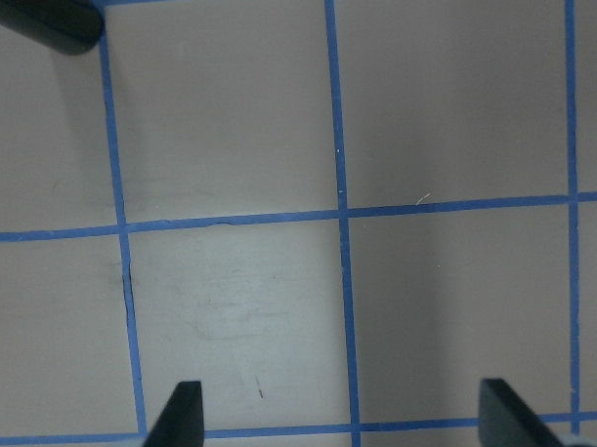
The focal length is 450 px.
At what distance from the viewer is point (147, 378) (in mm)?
510

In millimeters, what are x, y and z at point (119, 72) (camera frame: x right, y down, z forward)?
(-190, -161, 485)

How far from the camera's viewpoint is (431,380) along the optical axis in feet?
1.622

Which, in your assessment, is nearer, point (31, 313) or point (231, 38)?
point (231, 38)

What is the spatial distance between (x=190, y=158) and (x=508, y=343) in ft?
1.307

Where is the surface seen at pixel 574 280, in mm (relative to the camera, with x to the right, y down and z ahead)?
(294, 61, 478)

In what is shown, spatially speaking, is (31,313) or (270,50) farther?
(31,313)

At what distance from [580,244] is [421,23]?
0.286m

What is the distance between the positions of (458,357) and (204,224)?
1.026 ft

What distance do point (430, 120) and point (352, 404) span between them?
321 mm

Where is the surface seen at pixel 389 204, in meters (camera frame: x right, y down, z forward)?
(0.097, -0.020, 0.482)

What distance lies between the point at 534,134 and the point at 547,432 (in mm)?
427

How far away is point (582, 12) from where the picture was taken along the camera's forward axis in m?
0.456

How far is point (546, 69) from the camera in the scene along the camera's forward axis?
46.2cm

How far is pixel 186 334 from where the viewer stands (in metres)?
0.504

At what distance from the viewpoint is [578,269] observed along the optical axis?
0.477 metres

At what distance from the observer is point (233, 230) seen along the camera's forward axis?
49.2cm

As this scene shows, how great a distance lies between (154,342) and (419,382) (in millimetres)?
297

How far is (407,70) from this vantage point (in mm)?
470

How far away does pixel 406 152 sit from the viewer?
476 mm
